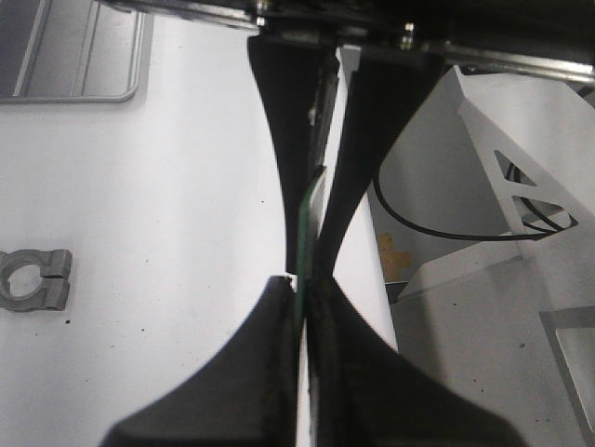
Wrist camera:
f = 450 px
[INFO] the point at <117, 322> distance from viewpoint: 0.30 m.
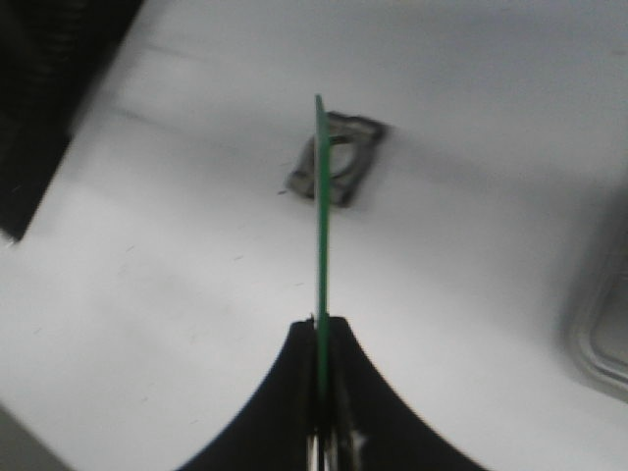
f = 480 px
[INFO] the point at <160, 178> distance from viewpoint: 0.35 m.
